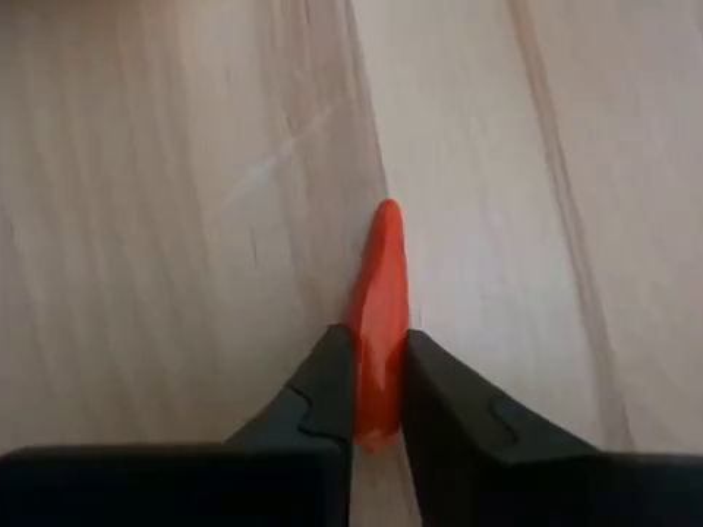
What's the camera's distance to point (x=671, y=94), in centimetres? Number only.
12.5
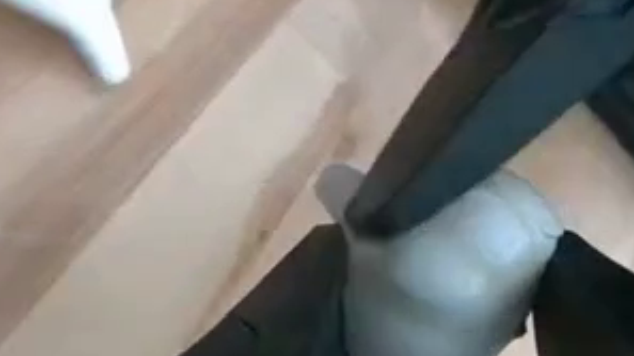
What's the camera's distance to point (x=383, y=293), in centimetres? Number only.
9.7
